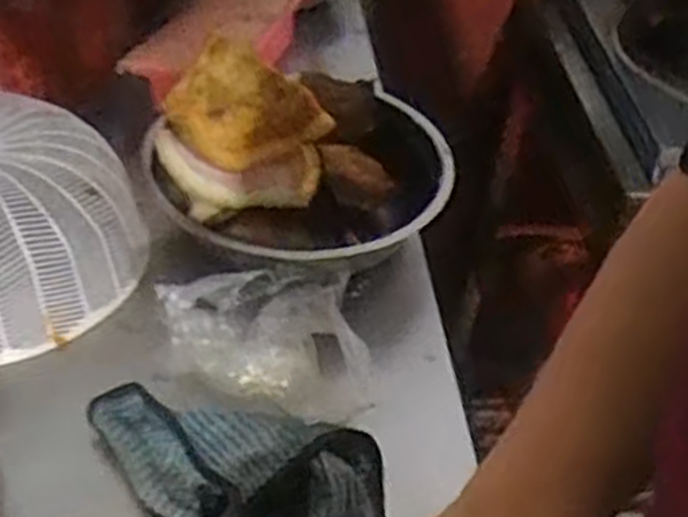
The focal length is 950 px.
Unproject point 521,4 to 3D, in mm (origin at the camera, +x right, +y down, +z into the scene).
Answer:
(236, -338, 1275)

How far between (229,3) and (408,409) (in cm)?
46.5

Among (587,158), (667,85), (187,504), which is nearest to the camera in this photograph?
(187,504)

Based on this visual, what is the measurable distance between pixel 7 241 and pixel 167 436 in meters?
0.18

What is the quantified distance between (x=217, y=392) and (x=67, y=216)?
16.6 cm

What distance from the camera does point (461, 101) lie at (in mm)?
1356

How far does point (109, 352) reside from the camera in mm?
708

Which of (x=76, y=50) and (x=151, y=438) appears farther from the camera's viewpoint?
(x=76, y=50)

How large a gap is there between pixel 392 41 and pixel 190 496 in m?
0.80

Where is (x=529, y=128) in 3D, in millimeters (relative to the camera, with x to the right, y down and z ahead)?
(279, -196, 1440)

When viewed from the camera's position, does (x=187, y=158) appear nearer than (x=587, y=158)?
Yes

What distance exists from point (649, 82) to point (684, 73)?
0.130ft

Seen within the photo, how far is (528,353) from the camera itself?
1.47 meters

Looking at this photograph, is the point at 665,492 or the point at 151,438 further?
the point at 151,438

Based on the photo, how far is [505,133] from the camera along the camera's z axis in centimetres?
141.4

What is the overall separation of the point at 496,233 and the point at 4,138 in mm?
958

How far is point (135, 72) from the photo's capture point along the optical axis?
0.89 meters

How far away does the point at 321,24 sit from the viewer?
3.590ft

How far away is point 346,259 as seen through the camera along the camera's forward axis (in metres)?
0.69

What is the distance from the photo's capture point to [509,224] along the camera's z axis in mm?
1523

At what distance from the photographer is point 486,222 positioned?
149.9 cm

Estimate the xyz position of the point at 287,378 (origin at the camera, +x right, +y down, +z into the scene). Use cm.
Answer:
(-3.8, 8.1, 63.7)

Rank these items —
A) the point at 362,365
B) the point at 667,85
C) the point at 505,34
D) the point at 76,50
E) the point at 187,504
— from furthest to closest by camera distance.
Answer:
1. the point at 505,34
2. the point at 667,85
3. the point at 76,50
4. the point at 362,365
5. the point at 187,504
